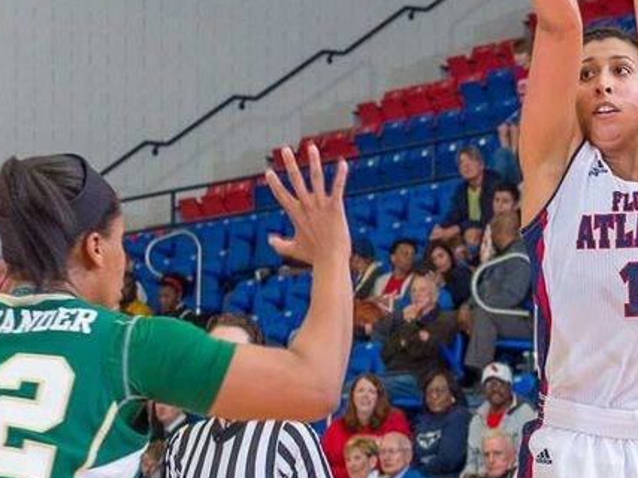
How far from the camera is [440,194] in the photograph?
19.2 metres

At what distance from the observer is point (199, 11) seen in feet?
82.6

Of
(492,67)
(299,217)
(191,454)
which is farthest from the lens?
(492,67)

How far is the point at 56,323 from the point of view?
4038 millimetres

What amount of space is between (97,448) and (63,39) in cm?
2072

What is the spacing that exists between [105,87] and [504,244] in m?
9.69

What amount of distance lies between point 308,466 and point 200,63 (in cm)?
1762

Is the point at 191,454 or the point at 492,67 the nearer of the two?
the point at 191,454

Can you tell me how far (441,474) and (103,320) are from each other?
1012cm

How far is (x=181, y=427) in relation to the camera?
26.9 ft

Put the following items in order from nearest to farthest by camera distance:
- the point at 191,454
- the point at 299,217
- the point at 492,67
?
the point at 299,217 → the point at 191,454 → the point at 492,67

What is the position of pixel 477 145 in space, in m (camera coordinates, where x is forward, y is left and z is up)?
(19.39, -1.24, 0.73)

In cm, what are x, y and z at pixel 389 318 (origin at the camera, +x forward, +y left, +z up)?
(1590, -45, -51)

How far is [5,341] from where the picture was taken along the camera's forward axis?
13.3 feet

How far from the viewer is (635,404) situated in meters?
4.95

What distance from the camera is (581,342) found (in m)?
5.01

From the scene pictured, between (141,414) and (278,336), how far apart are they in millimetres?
13794

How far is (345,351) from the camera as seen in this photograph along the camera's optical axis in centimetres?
407

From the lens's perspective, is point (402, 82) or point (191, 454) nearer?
point (191, 454)

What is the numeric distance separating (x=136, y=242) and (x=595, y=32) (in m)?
16.8

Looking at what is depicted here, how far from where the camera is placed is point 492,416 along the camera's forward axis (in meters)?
13.6

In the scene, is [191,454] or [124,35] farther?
[124,35]

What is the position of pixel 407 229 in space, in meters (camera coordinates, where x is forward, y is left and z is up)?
(18.92, -0.67, 0.07)
